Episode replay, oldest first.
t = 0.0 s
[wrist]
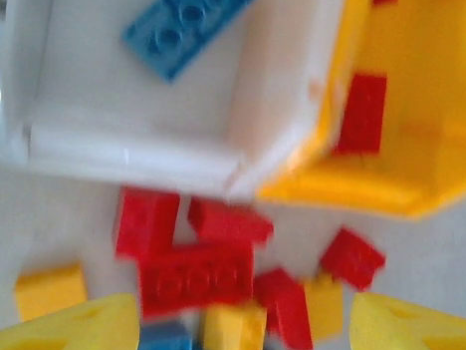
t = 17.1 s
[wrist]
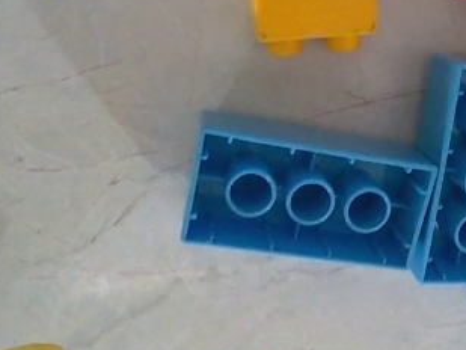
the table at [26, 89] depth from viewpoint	0.165m.
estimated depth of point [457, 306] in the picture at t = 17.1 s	0.195m.
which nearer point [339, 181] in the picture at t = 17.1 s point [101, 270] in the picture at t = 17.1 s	Point [339, 181] in the picture at t = 17.1 s.
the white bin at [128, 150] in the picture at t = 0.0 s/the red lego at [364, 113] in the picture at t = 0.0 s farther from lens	The red lego.
